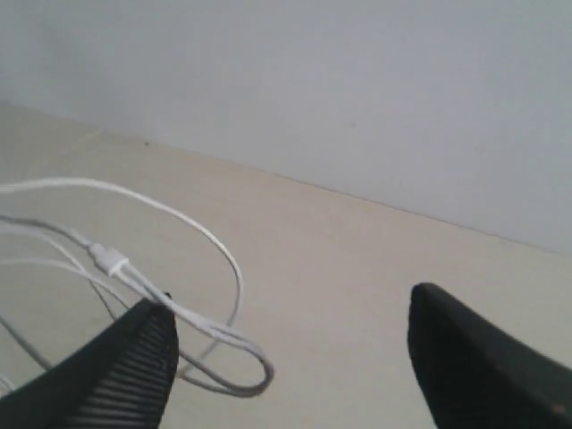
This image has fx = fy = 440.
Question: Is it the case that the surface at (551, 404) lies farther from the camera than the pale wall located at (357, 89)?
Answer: No.

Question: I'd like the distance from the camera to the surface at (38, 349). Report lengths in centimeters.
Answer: 48.6 centimeters.

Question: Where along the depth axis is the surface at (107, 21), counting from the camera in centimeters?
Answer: 74.4 centimeters.

